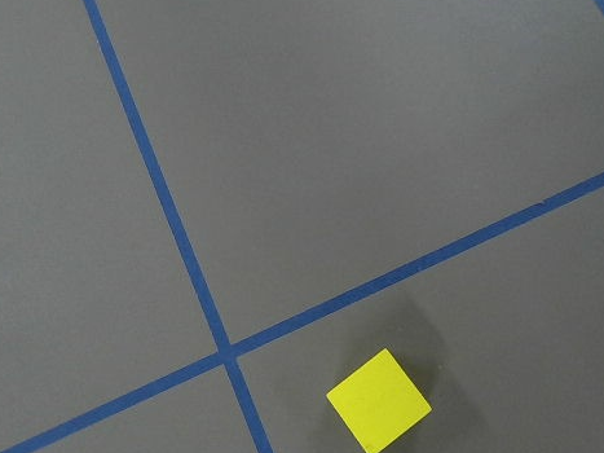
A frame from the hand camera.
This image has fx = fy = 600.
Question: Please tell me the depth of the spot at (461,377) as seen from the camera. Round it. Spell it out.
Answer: Forty-four centimetres

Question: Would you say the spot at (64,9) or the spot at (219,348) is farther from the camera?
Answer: The spot at (64,9)

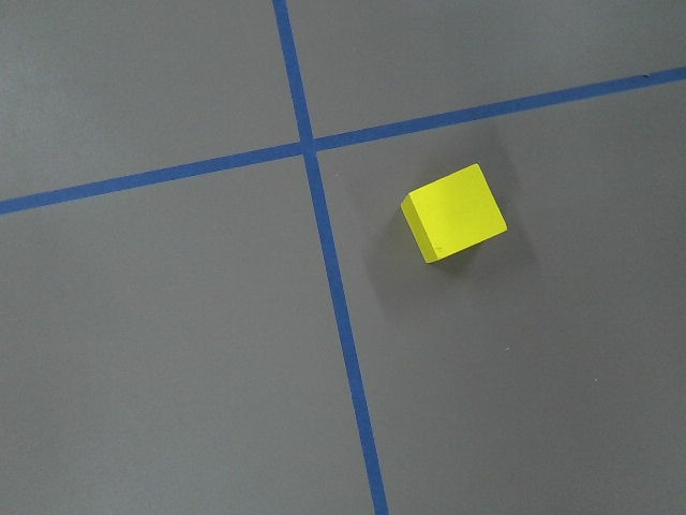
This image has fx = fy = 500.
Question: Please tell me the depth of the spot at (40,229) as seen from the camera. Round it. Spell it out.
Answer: Thirty-seven centimetres

